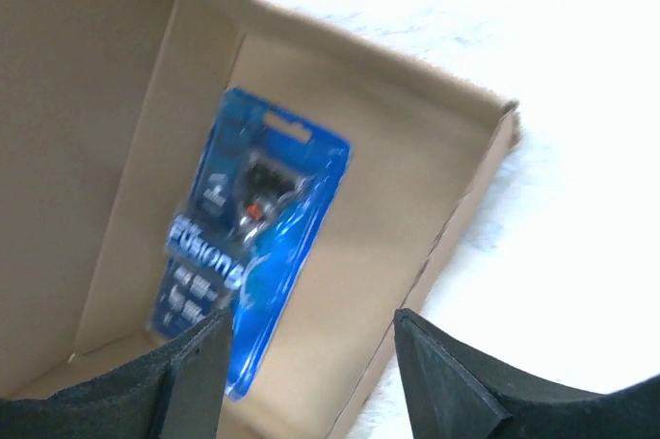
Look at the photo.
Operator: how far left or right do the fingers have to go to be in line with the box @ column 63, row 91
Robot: Left 10.7 cm.
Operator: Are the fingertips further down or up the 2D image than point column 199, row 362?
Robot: Up.
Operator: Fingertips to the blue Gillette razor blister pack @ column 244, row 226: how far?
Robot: 13.9 cm.
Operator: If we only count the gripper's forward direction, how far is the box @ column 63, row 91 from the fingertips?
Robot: 8.4 cm.
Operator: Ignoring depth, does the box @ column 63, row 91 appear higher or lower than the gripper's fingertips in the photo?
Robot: Higher.
